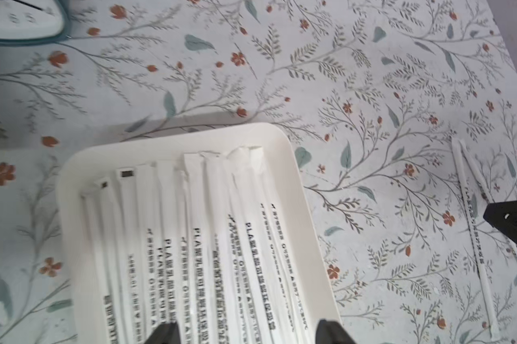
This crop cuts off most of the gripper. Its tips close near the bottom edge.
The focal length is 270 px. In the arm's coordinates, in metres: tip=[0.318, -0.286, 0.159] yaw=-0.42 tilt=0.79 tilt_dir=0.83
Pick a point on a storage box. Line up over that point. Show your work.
Storage box: at (71, 194)
Going straight down, the gripper lands at: (205, 294)
Offset right in the picture ≈ -0.103 m
Offset up in the picture ≈ 0.070 m
Picture right, in the arm's axes = (cos(yaw), sin(yaw)) = (cos(-0.42), sin(-0.42)) = (0.913, -0.408)
Picture up, in the arm's axes = (-sin(yaw), cos(yaw)) = (0.408, 0.913)
Move = offset right · picture right + offset up · picture up = -0.103 · (0.913, -0.408) + 0.070 · (0.408, 0.913) = (-0.065, 0.106) m
Goal = tip + move = (0.318, -0.286) + (-0.065, 0.106) = (0.253, -0.180) m
Distance to move = √((-0.065)² + 0.106²) = 0.124 m
Lined up already (within 0.02 m)? 0.124 ≥ 0.02, so no
